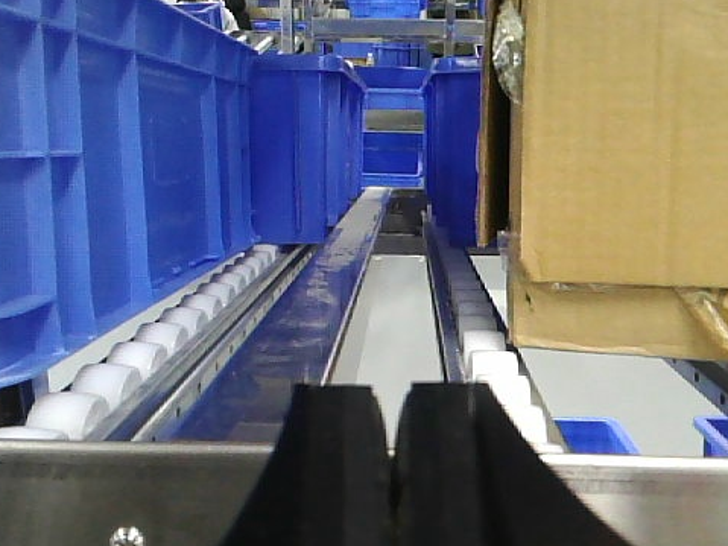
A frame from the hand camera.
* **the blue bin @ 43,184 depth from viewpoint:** 29 centimetres.
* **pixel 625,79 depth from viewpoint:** 33 centimetres.
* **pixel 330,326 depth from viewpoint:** 40 centimetres.
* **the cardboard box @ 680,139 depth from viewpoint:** 33 centimetres.
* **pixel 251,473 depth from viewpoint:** 21 centimetres.
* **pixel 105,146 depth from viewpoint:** 35 centimetres.
